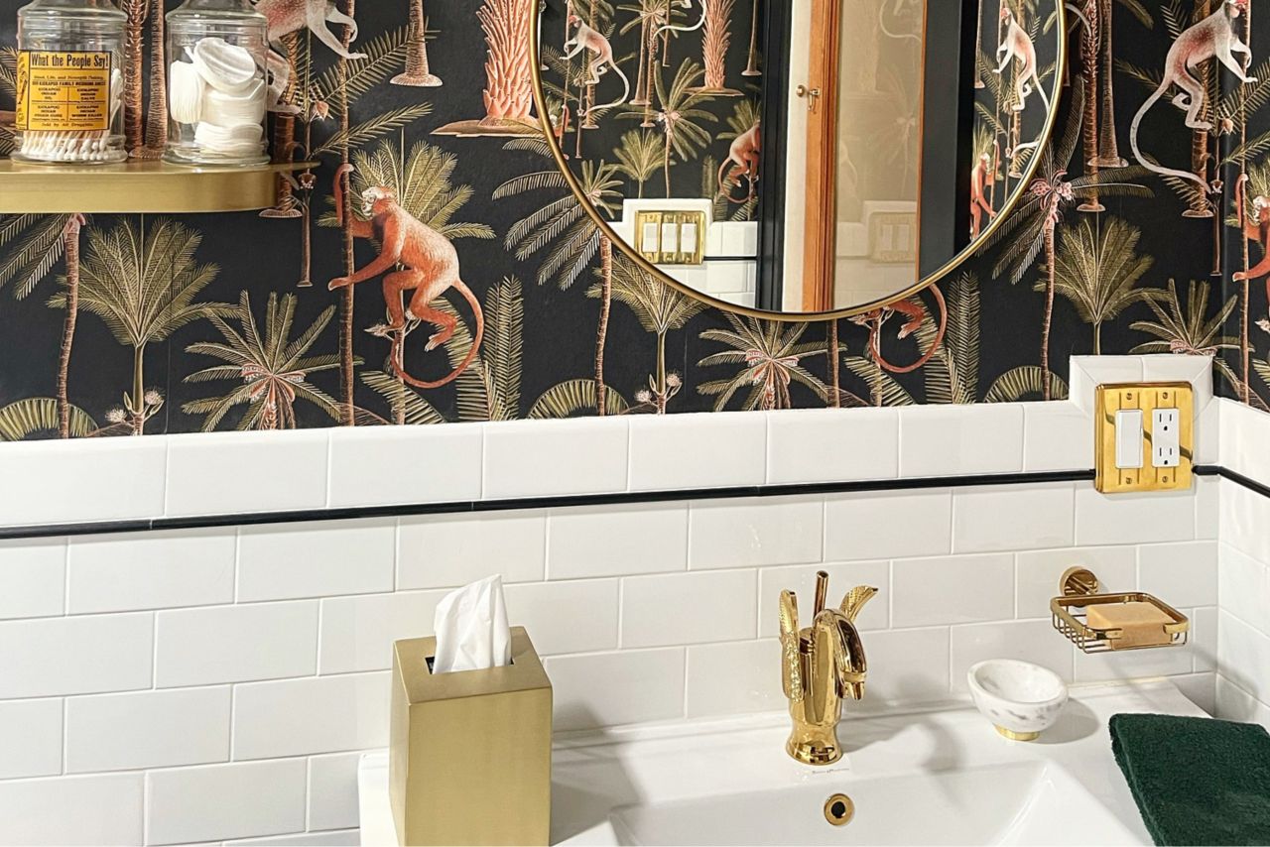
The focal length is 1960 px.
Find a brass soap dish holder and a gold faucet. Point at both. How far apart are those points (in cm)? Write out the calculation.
Brass soap dish holder: at (1107, 637), depth ≈ 185.5 cm
Gold faucet: at (821, 669), depth ≈ 180.4 cm
Gap across the image ≈ 27.8 cm
Depth gap = 185.5 - 180.4 = 5.1 cm
Distance = sqrt(gap across the image^2 + depth gap^2) = sqrt(27.8^2 + 5.1^2) = 28.3 cm
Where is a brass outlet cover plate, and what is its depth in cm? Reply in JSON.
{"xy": [1147, 406], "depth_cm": 194.8}
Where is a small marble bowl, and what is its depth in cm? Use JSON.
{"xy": [1016, 696], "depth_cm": 190.2}
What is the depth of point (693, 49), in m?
1.784
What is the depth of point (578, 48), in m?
1.772
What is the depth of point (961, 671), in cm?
194.9
